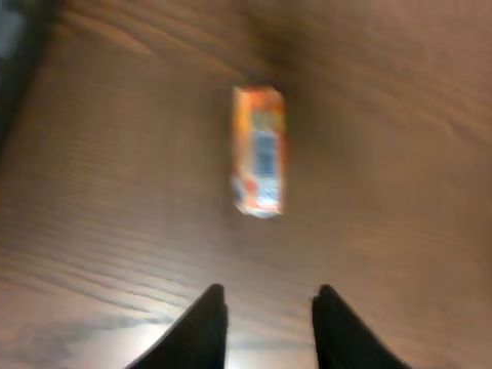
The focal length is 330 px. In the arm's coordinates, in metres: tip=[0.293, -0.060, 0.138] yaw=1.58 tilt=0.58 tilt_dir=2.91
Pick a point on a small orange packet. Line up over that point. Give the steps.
Small orange packet: at (259, 163)
Where the gripper would land: (232, 252)
Offset right in the picture ~ 0.012 m
Offset up in the picture ~ 0.057 m
Picture right, in the arm's axes = (cos(yaw), sin(yaw)) = (cos(1.58), sin(1.58)) = (-0.009, 1.000)
Picture up, in the arm's axes = (-sin(yaw), cos(yaw)) = (-1.000, -0.009)
Move = offset right * picture right + offset up * picture up = 0.012 * (-0.009, 1.000) + 0.057 * (-1.000, -0.009) = (-0.057, 0.011) m
Goal = tip + move = (0.293, -0.060) + (-0.057, 0.011) = (0.236, -0.049) m
Length of the move = sqrt((-0.057)**2 + 0.011**2) = 0.058 m
Already lined up (within 0.02 m)? 0.058 >= 0.02, so no
